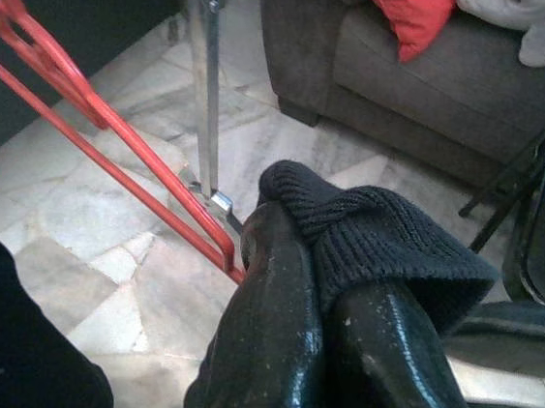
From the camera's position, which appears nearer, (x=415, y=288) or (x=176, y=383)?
(x=415, y=288)

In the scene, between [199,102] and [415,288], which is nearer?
[415,288]

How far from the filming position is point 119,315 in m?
0.877

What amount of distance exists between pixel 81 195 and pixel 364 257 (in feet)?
3.608

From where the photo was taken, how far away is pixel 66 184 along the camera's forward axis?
104.4 cm

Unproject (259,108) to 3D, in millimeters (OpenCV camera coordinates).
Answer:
(-35, -255, 1039)

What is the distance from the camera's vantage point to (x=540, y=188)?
0.612 m

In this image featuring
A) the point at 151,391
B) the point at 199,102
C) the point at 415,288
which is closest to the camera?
the point at 415,288

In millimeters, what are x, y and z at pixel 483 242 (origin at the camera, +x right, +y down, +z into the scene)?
(383, 70, 684)

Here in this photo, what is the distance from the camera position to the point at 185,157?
39.21 inches

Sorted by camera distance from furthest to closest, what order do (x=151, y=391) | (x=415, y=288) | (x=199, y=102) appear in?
(x=151, y=391)
(x=199, y=102)
(x=415, y=288)

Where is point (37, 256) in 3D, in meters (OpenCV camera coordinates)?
(-0.573, 0.129, 0.932)

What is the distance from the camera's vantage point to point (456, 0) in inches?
26.48

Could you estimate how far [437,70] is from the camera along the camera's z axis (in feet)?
2.390

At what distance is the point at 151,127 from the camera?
1036 millimetres

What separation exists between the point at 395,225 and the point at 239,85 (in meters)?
1.062

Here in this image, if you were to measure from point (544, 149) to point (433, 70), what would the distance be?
0.248 metres

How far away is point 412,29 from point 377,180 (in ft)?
1.260

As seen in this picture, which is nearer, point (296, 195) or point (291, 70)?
point (296, 195)

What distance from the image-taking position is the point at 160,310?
2.909ft

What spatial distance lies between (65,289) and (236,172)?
1.601 feet

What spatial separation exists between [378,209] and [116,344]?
906mm

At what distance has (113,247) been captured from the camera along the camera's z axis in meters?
0.963
